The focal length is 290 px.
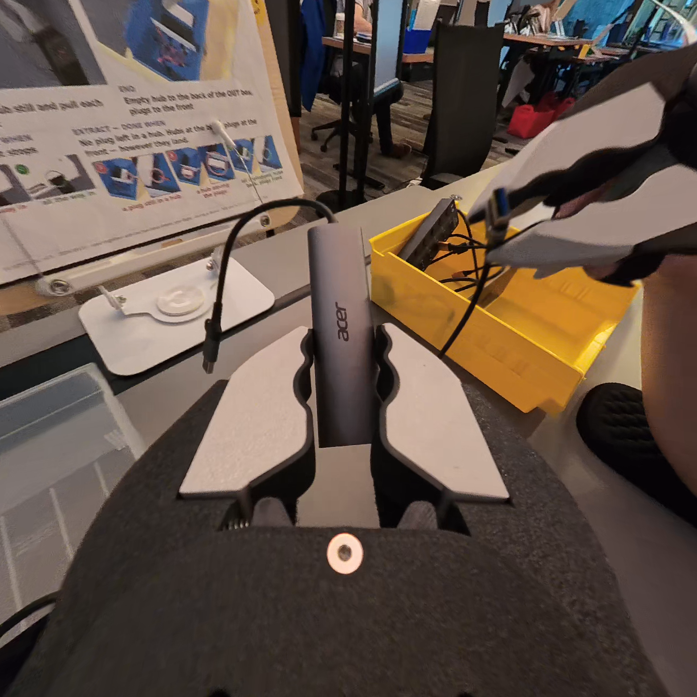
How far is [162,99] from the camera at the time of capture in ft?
0.82

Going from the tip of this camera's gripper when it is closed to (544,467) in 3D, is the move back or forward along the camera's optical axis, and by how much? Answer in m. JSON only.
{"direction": "back", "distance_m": 0.076}

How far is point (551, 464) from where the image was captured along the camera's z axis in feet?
1.04

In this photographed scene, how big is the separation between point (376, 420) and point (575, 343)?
17.40 inches

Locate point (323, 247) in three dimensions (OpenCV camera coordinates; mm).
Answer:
(-12, -51, 146)

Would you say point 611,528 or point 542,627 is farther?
point 611,528

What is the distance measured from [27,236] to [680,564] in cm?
61.6

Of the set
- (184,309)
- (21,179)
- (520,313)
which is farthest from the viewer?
(520,313)

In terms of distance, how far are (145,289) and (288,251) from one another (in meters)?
0.23

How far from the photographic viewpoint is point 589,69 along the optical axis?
13.431 feet

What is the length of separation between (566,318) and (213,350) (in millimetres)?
476

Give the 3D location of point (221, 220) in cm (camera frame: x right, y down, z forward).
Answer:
(-13.2, -13.3, 30.4)

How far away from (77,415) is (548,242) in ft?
1.15

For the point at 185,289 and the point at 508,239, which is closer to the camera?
the point at 508,239

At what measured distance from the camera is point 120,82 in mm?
230

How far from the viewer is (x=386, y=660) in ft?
0.13

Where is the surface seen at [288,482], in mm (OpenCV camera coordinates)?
(-14, 32, 70)

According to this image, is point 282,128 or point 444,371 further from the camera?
point 282,128

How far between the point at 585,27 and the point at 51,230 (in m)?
6.42

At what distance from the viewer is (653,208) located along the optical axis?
0.12 meters

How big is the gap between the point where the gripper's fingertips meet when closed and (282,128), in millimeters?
304

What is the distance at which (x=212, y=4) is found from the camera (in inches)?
9.87

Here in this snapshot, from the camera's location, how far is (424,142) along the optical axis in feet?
10.26

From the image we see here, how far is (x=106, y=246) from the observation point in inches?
9.86

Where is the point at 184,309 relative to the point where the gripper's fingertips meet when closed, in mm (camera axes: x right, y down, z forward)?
(-225, -45, 259)

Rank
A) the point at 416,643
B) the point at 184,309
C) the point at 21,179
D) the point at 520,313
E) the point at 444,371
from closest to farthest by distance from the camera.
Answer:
the point at 416,643 < the point at 444,371 < the point at 21,179 < the point at 184,309 < the point at 520,313

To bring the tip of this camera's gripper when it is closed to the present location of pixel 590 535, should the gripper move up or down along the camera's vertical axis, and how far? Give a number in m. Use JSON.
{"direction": "down", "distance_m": 0.044}
